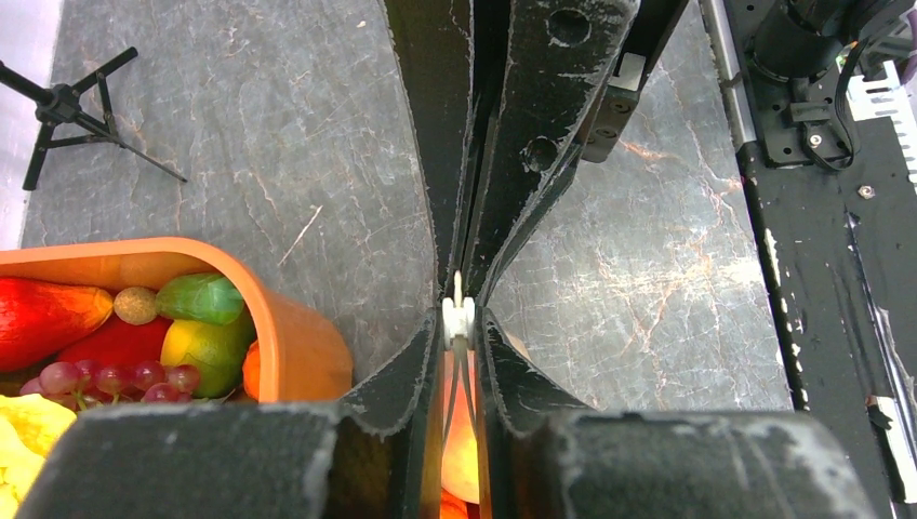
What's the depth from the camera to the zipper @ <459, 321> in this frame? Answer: It's 5.4 inches away.
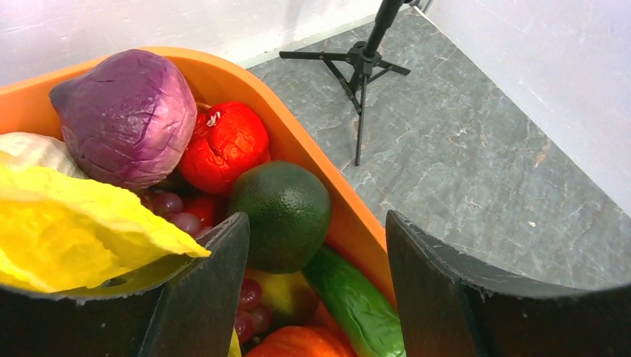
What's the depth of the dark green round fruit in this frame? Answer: It's 5.9 inches away.
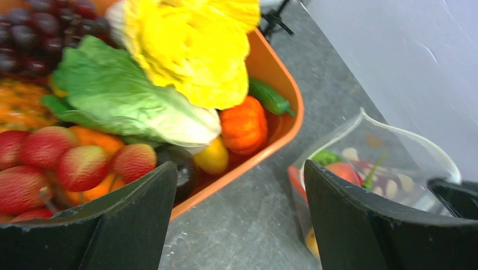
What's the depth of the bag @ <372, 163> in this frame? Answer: It's 12.6 inches away.
